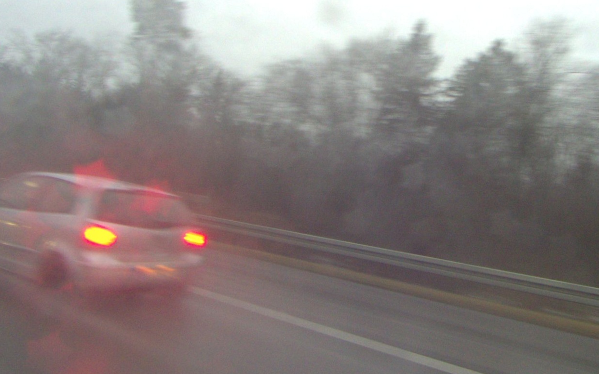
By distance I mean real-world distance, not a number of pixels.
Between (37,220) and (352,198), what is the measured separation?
1114 cm

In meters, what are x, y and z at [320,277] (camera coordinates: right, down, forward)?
(0.48, 1.90, 10.30)

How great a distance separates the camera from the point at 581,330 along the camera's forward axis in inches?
308

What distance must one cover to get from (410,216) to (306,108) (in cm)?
2491

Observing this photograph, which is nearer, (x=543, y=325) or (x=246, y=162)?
(x=543, y=325)

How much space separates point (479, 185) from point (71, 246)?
22991 millimetres

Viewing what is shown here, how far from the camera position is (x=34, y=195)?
5984mm

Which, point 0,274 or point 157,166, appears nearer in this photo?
point 157,166

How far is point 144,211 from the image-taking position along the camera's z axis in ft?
15.6

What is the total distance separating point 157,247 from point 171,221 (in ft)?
0.87

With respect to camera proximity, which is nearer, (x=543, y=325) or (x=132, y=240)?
(x=132, y=240)

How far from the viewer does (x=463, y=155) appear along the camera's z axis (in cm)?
2705

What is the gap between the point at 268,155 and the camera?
42494 millimetres

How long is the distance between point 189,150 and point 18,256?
2483mm

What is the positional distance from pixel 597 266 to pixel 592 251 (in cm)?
39

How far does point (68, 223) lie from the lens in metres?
5.39

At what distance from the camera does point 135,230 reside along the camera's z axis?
4641 millimetres

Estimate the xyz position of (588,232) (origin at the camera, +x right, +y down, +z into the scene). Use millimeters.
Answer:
(7476, 1116, 11428)

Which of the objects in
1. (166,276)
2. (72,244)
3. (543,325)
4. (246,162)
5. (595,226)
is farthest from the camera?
(246,162)

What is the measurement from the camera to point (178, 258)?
15.7ft

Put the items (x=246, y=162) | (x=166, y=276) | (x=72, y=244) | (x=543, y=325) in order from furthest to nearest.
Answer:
1. (x=246, y=162)
2. (x=543, y=325)
3. (x=72, y=244)
4. (x=166, y=276)

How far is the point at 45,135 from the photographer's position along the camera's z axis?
236 ft

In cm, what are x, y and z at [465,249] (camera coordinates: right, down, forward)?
(473, 172, 1304)
